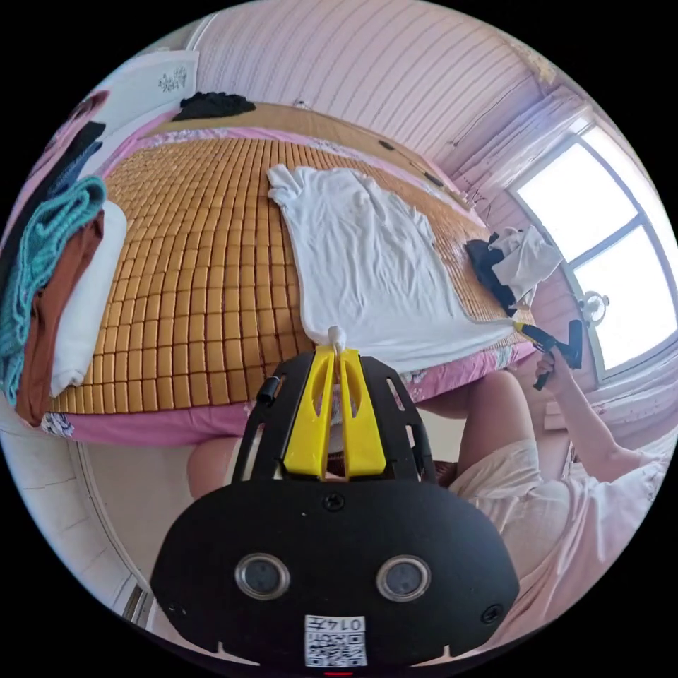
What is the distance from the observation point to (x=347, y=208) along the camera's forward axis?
0.422 meters

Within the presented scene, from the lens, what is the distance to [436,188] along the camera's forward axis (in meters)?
0.923

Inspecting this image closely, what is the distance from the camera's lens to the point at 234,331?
0.238 meters

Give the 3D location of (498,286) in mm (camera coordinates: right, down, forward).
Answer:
(602, -228, 602)

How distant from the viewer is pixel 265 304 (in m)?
0.268

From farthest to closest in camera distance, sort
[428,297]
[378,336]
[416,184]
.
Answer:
[416,184] → [428,297] → [378,336]

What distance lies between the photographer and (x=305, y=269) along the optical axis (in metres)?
0.312

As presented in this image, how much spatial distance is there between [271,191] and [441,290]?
0.469 meters

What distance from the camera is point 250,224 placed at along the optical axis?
0.978 ft

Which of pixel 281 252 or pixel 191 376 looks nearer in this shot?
pixel 191 376

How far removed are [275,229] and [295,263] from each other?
3.53 inches

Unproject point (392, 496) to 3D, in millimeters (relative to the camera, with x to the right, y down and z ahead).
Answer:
(14, 43, 46)

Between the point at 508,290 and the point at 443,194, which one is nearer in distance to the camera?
the point at 508,290

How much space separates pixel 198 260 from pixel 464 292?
26.03 inches

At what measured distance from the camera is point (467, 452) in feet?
1.271

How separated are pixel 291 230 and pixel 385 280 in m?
0.206

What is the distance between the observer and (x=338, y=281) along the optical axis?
13.03 inches

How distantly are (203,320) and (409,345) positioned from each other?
335 mm

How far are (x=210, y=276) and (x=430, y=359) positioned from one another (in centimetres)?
40.6

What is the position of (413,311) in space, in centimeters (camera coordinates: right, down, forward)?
(14.5, -7.0, 38.6)

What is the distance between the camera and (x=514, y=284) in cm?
55.3

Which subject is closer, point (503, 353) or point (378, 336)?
point (378, 336)

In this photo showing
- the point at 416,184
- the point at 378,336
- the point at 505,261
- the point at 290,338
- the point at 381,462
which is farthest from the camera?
the point at 416,184
